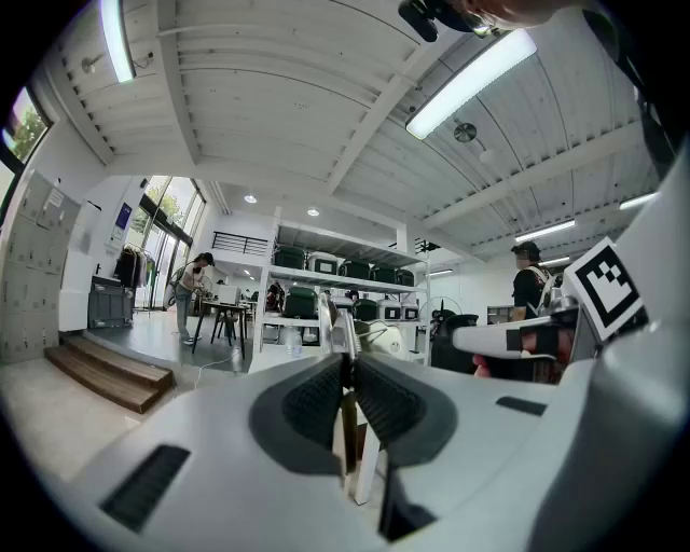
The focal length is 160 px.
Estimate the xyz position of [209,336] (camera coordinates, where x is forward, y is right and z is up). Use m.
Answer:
(2.392, -2.511, -1.134)

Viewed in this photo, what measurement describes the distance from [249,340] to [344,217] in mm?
5097

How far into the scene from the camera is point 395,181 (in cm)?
206.2

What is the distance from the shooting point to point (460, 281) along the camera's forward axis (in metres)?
5.136

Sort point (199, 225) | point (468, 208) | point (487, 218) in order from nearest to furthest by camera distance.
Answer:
point (468, 208)
point (487, 218)
point (199, 225)

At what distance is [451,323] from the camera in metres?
0.903

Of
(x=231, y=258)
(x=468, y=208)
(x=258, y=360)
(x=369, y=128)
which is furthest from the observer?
(x=231, y=258)

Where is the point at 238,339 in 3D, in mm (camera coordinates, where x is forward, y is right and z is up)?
(2770, -2114, -1257)

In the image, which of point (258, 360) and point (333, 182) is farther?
point (333, 182)

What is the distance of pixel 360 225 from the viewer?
6.088m

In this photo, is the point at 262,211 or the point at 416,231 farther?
the point at 262,211

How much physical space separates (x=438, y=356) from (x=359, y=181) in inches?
89.27

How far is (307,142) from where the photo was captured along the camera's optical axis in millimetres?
1508

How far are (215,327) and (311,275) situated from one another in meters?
2.243

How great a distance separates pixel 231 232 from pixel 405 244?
657.9 cm

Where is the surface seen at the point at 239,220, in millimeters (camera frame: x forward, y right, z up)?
(5896, -4398, 2296)

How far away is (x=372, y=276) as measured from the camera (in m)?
1.844

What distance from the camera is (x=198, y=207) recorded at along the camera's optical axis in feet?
13.800

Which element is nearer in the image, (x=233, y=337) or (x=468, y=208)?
(x=468, y=208)

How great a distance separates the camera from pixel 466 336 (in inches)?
5.63

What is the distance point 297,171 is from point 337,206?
0.765 metres

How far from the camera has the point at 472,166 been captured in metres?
1.523

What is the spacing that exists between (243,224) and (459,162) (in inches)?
284.40
